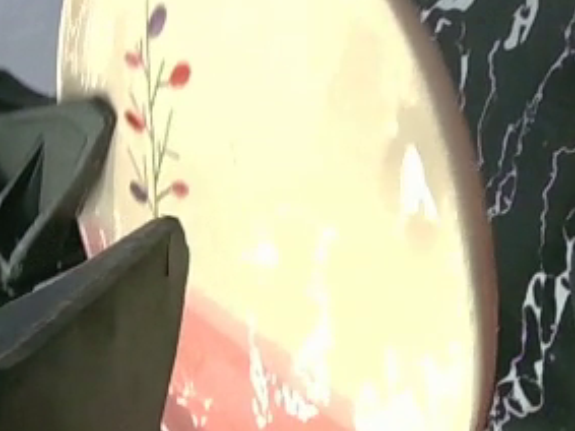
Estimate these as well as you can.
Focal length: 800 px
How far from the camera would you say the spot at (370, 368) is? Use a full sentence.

Measured from the camera, the spot at (370, 368) is 20.2 cm away.

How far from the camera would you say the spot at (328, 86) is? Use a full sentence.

Measured from the camera, the spot at (328, 86) is 18.6 cm away.

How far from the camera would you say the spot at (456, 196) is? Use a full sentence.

Measured from the camera, the spot at (456, 196) is 15.5 cm away.

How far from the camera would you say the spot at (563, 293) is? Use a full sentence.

Measured from the camera, the spot at (563, 293) is 36.2 cm away.

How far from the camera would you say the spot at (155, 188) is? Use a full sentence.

Measured from the camera, the spot at (155, 188) is 27.8 cm away.

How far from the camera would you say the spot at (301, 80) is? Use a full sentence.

Measured from the camera, the spot at (301, 80) is 19.4 cm away.

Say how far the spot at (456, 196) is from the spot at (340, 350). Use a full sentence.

The estimated distance from the spot at (340, 350) to the spot at (456, 196) is 7.2 cm.

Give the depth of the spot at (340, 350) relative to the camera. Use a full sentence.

Relative to the camera, the spot at (340, 350) sits at a depth of 21.2 cm.

